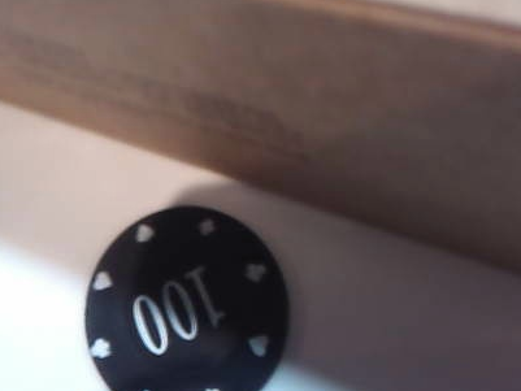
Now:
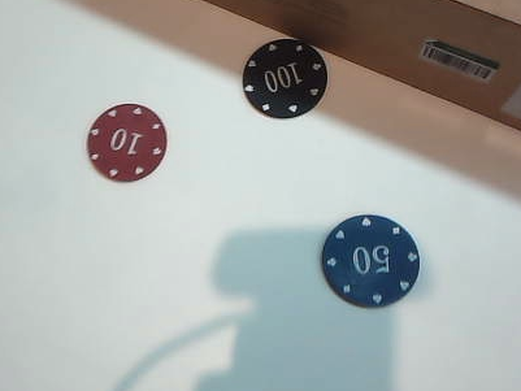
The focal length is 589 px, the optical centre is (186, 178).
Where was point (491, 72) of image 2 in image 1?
out of view
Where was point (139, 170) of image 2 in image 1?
out of view
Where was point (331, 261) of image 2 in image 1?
out of view
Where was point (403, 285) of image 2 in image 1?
out of view
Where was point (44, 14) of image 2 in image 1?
out of view
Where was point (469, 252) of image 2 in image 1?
out of view
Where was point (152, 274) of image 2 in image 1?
out of view
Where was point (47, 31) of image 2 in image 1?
out of view
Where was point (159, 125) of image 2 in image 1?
out of view
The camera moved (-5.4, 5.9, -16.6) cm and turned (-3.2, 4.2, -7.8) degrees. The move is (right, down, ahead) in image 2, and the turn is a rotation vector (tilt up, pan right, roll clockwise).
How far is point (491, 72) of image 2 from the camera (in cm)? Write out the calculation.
Match in image 1: out of view, so can't triangulate
Estimated depth: about 22.3 cm
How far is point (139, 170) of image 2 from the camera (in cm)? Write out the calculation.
Match in image 1: out of view, so can't triangulate
Estimated depth: about 27.4 cm
